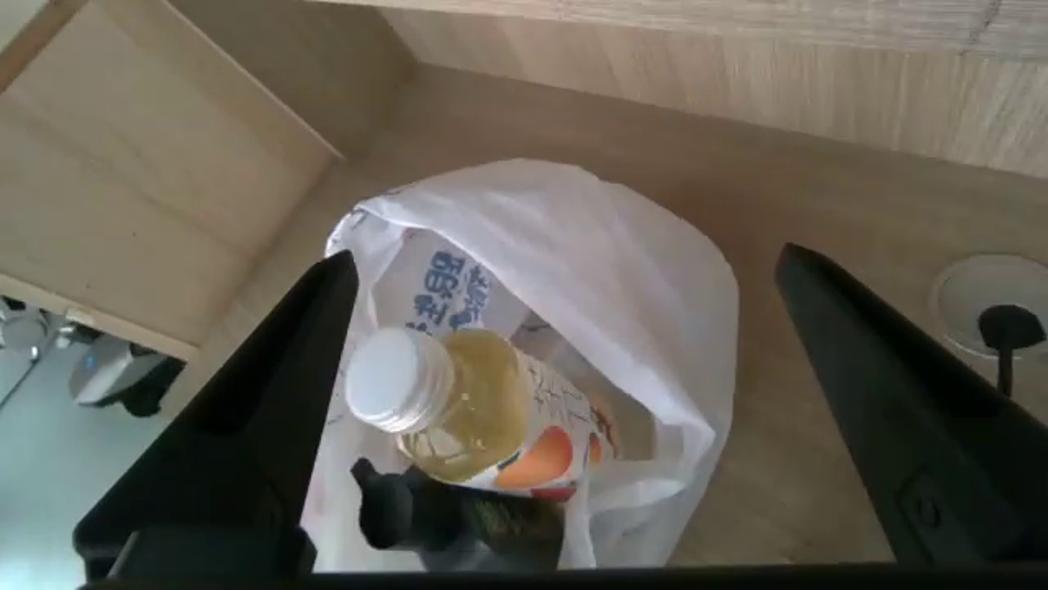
To pick up the bottle at column 496, row 426, how wide is it across?

Roughly 0.062 m.

Which one is more distant from the lens: the bottle at column 496, row 426 or the bag?

The bag.

Quick check: how far is the bottle at column 496, row 426 from the bag at column 598, row 261?

It comes to 0.104 m.

